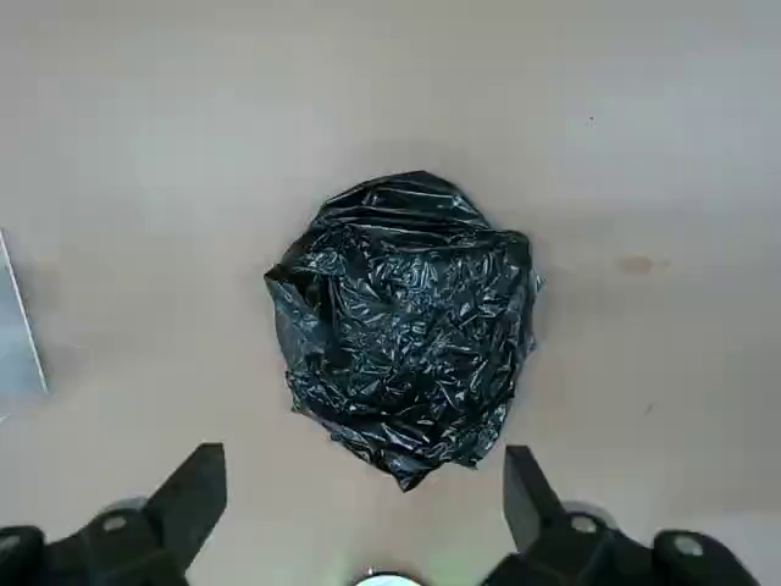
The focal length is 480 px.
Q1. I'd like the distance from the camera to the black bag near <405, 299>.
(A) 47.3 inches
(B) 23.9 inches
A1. (B)

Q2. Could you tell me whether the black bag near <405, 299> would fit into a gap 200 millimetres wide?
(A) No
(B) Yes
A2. (A)

